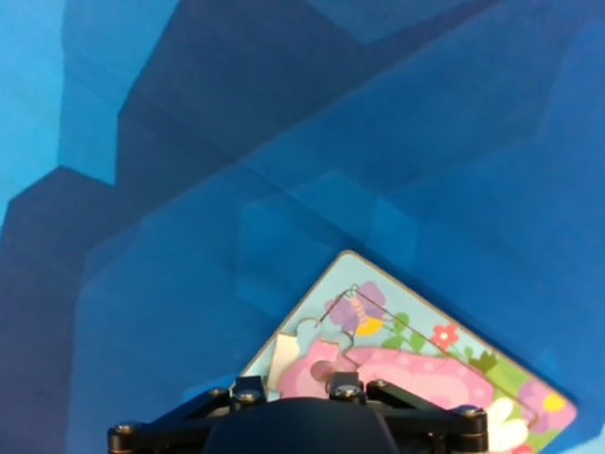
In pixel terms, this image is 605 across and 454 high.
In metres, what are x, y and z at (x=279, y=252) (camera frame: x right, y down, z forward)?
(-0.011, 0.012, 0.262)

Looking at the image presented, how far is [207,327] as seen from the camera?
0.275 m

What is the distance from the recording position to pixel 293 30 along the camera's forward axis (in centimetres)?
23.0

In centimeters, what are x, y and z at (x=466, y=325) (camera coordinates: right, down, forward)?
(7.9, 4.8, 27.4)

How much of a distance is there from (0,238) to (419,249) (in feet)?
0.627

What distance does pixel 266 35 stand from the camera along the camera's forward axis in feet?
0.758

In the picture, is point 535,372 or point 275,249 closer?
point 275,249

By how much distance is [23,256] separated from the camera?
264 mm

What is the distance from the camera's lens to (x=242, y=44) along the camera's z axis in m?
0.232

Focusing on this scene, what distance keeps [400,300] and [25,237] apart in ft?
0.572

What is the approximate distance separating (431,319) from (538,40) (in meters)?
0.129

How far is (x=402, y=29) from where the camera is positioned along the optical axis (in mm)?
229

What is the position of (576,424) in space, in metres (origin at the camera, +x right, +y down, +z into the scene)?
(0.141, 0.102, 0.293)

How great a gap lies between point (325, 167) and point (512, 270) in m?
0.099

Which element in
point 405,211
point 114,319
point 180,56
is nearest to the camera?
point 180,56

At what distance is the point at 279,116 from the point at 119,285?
0.361 feet

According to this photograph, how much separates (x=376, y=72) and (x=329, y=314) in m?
0.112

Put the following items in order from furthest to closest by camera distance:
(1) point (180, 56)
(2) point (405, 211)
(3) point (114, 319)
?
(3) point (114, 319), (2) point (405, 211), (1) point (180, 56)

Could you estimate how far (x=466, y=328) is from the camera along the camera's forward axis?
0.898 ft

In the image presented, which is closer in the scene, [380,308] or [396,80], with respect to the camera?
[396,80]

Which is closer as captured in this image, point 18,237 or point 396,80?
point 396,80

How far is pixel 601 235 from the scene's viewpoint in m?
0.257

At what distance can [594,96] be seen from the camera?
23.6 cm
